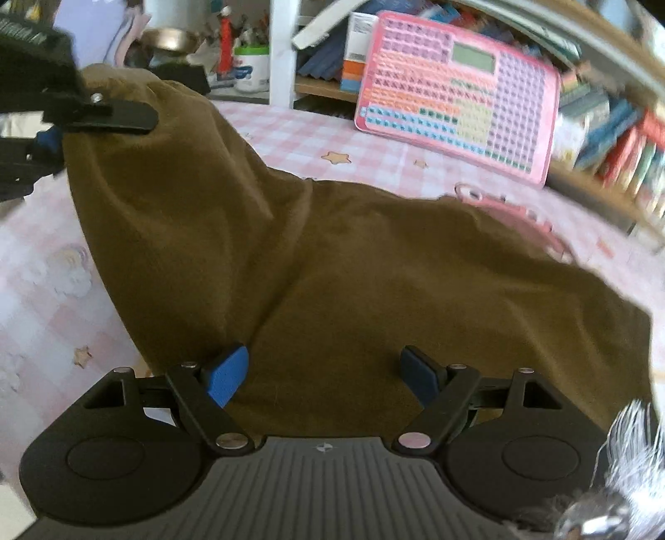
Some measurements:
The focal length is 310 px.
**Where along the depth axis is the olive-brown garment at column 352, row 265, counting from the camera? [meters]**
Somewhere near 0.20 meters.

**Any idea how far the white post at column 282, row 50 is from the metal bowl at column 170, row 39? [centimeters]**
About 29 centimeters.

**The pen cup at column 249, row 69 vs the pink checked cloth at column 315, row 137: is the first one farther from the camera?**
Yes.

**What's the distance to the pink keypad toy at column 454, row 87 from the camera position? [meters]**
The camera is 0.37 meters from the pink keypad toy at column 454, row 87.

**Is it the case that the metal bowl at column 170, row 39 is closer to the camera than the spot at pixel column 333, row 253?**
No.

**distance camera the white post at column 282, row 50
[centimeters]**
That's 41 centimeters.

